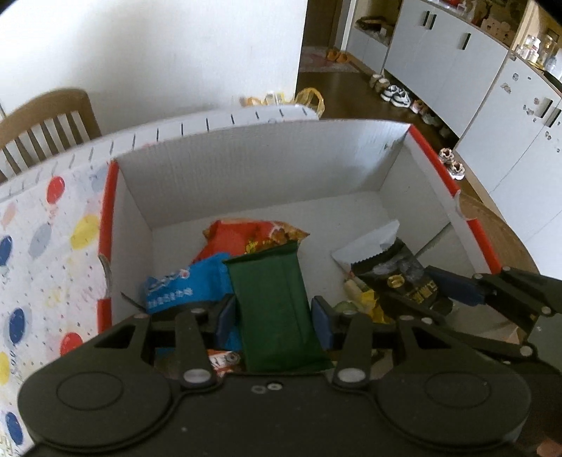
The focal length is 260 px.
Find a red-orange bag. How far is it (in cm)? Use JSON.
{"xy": [246, 236], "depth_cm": 19.5}
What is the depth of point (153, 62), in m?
0.720
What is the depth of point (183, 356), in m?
0.069
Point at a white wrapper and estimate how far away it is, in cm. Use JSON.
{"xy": [369, 243], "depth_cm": 23.6}
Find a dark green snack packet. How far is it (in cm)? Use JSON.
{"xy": [274, 309], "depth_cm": 15.5}
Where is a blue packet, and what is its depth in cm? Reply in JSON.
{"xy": [179, 285], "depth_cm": 16.3}
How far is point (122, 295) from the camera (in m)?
0.148
